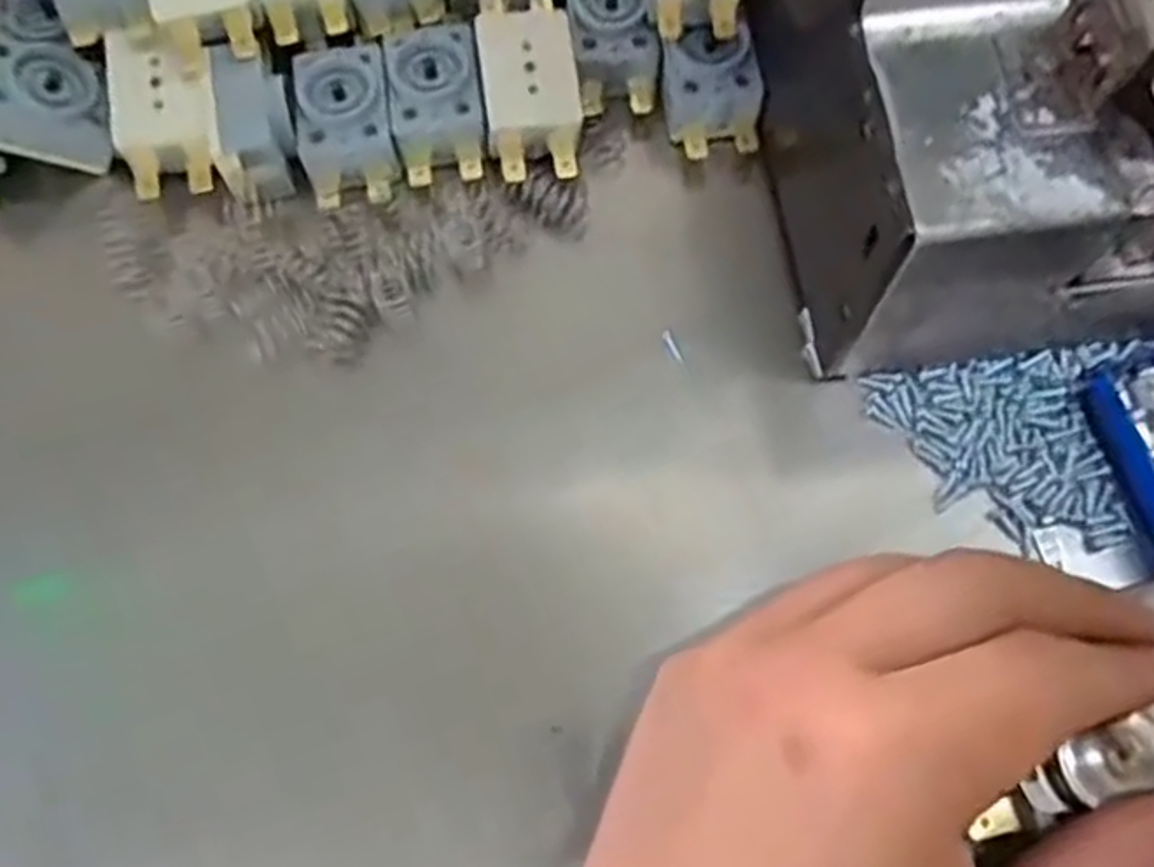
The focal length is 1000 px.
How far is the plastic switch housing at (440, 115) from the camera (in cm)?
29.0
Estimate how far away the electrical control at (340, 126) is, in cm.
28.8
